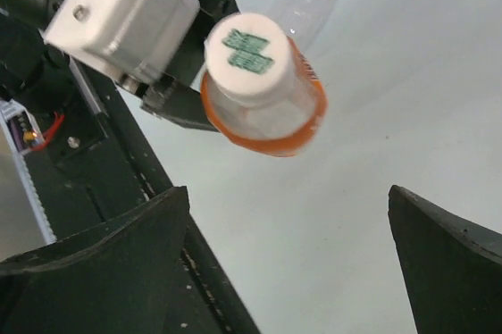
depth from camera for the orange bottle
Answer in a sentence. Its depth is about 11.9 cm.
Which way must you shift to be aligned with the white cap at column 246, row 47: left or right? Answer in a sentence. Pretty sure it's left.
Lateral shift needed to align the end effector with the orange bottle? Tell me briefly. Just about 0.8 cm left.
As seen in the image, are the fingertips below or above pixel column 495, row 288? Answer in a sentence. The fingertips appear above pixel column 495, row 288 in the image.
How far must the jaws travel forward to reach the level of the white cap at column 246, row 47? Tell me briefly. Estimated 2.2 cm.
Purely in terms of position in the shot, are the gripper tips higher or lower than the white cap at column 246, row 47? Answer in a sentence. In the shot, the gripper tips appear lower than the white cap at column 246, row 47.
